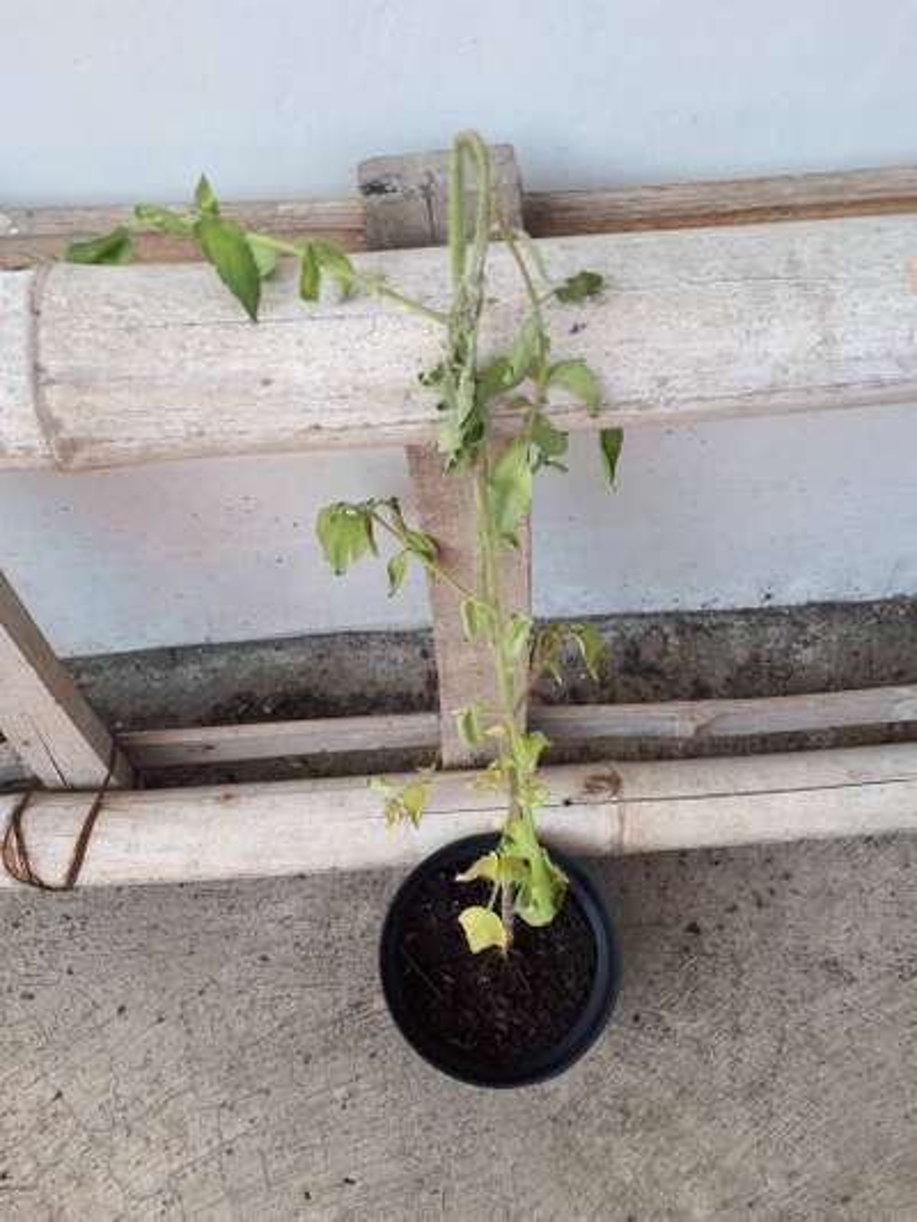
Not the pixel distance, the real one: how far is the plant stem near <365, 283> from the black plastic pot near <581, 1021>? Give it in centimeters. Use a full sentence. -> The Euclidean distance from the plant stem near <365, 283> to the black plastic pot near <581, 1021> measures 66.9 cm.
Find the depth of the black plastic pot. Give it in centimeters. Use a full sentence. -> Measured from the camera, the black plastic pot is 131.1 cm away.
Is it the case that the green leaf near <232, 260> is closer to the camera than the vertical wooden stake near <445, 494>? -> yes
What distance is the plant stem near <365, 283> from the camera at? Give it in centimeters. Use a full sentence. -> From where the picture was taken, the plant stem near <365, 283> is about 89.0 cm away.
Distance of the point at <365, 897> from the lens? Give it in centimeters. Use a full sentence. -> Measured from the camera, the point at <365, 897> is 150.1 cm away.
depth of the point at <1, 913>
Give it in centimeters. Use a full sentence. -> Looking through the camera, the point at <1, 913> is about 150.1 cm away.
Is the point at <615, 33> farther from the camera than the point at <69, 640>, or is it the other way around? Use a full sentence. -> Between the point at <615, 33> and the point at <69, 640>, the more distant from the lens is the point at <69, 640>.
